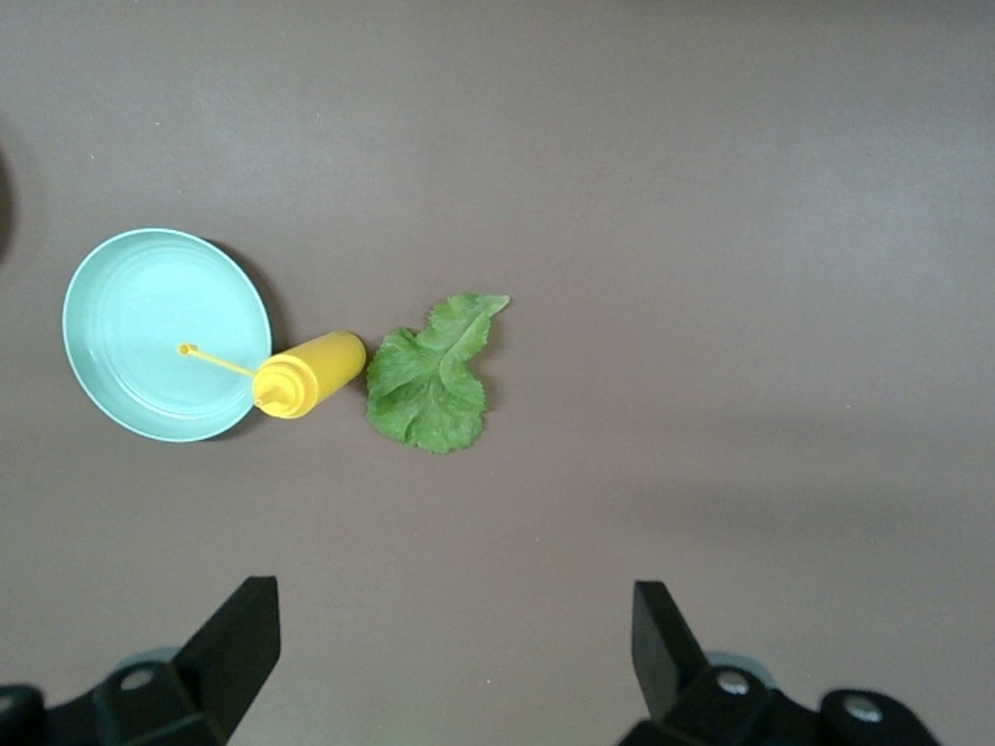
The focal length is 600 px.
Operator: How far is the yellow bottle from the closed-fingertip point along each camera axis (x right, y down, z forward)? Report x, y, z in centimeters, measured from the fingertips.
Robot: (-12.7, -6.1, 26.6)
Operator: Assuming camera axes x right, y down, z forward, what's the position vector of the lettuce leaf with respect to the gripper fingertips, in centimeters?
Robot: (-5.3, -6.1, 38.8)
